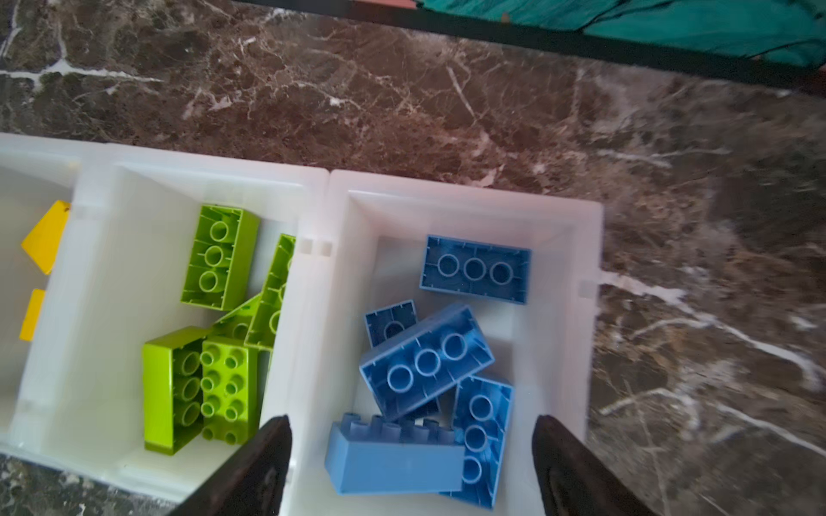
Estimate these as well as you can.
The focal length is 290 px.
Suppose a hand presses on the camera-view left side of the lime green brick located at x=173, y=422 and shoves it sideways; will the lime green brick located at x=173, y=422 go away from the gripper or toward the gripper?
Toward the gripper.
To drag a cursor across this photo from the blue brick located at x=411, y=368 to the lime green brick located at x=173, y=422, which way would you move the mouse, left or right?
Left.
